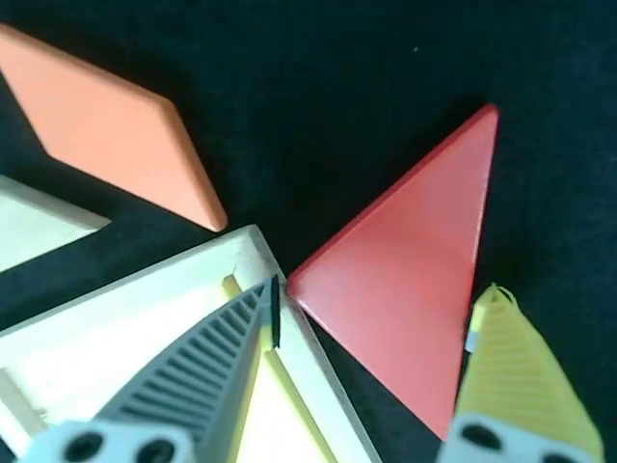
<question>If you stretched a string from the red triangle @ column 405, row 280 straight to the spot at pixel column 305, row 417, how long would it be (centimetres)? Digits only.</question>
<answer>6</answer>
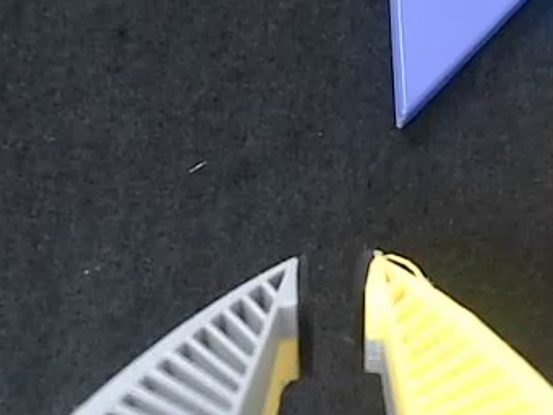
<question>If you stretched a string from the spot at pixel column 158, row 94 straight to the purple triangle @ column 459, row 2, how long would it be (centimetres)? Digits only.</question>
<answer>7</answer>
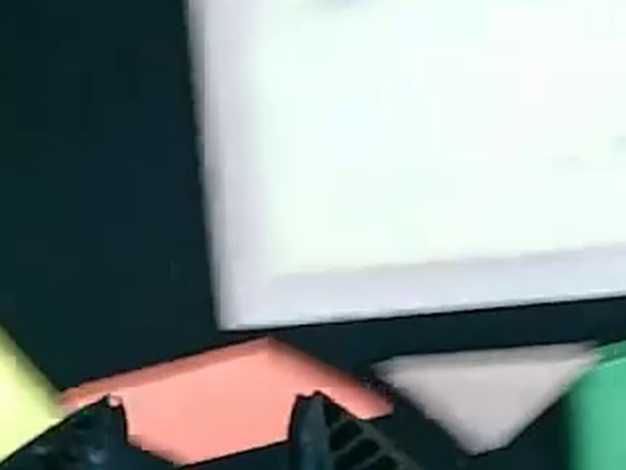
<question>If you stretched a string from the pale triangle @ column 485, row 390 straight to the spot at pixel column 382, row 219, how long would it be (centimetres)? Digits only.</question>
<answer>5</answer>
